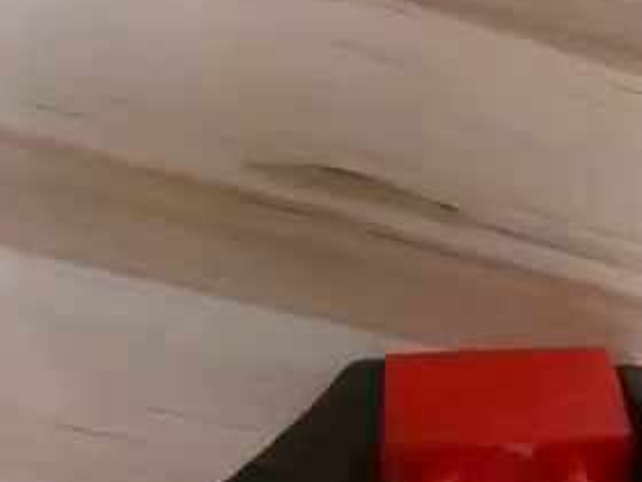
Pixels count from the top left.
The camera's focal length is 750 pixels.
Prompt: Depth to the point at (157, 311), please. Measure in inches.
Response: 4.3in

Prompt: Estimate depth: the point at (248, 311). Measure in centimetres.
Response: 10.7cm

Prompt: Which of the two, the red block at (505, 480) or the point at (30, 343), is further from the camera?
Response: the point at (30, 343)

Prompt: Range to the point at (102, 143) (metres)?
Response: 0.098m

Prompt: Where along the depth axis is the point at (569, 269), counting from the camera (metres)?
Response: 0.100m

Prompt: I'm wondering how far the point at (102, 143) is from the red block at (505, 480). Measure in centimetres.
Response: 6.5cm

